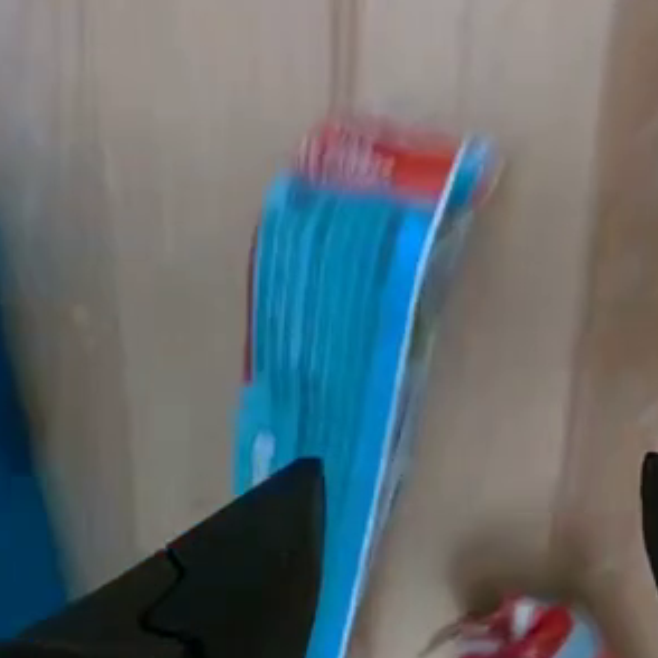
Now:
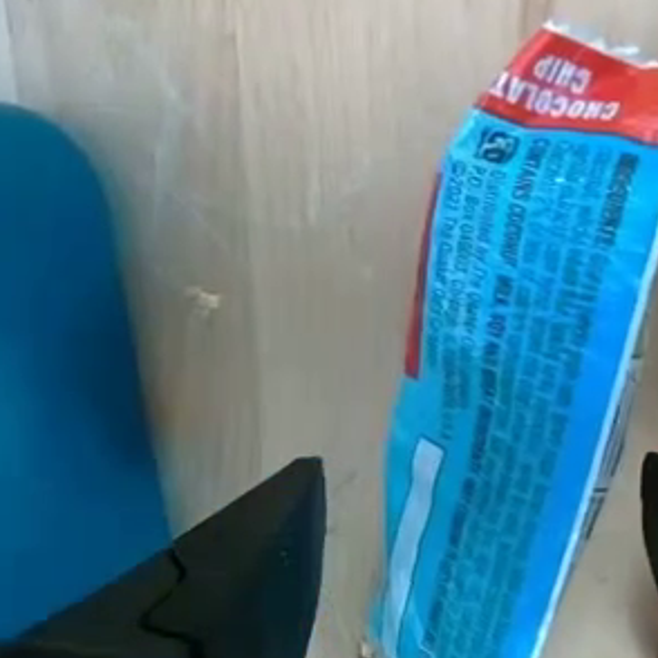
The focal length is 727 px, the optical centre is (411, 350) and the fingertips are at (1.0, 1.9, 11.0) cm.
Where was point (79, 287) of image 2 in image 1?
out of view
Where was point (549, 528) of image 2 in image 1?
[357, 496]
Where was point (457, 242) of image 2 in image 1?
[274, 273]
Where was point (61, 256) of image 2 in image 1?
out of view
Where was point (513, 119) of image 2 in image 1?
[314, 181]
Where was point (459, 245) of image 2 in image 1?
[276, 275]
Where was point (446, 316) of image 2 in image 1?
[270, 332]
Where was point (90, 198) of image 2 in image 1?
out of view
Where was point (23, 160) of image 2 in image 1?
out of view
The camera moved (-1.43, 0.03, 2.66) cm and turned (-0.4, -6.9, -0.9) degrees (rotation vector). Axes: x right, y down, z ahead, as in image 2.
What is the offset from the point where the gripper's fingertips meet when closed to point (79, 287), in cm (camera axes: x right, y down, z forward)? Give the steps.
In image 1: out of view, so can't triangulate
Depth by eye ≈ 12.8 cm
Right of the camera = (x - centre x) * depth / focal length = (79 - 411) * 12.8 / 727 = -5.8 cm
Down from the camera = (y - centre y) * depth / focal length = (287 - 350) * 12.8 / 727 = -1.1 cm
From the fingertips = (right, down, depth) - fingertips = (-5.8, -1.1, 12.8) - (1.0, 1.9, 11.0) = (-6.8, -3.0, 1.8) cm
Would the fingertips close on that exact spot? no
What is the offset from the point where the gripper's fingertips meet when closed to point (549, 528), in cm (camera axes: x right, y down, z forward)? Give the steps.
In image 1: (357, 496)
Lens distortion: small
With the camera's turn undone = (357, 496) rotated by (0.4, 6.9, 0.9) degrees = (442, 490)
Shift in x = 442 - 549 = -107 px
Pixels from centre = 442 - 411 = 31 px
Depth = (focal length * move right - pixels from centre * move ahead) / shift = (727 * (-1.43) - 31 * 2.66) / (-107) = (-1039.61 - 82.46) / (-107) = -1122.07 / (-107) = 10.5 cm
Right of the camera = (x - centre x) * depth / focal length = (549 - 411) * 10.5 / 727 = 2.0 cm
Down from the camera = (y - centre y) * depth / focal length = (528 - 350) * 10.5 / 727 = 2.6 cm
From the fingertips = (right, down, depth) - fingertips = (2.0, 2.6, 10.5) - (1.0, 1.9, 11.0) = (1.0, 0.7, -0.5) cm
Would the fingertips close on that exact spot? yes
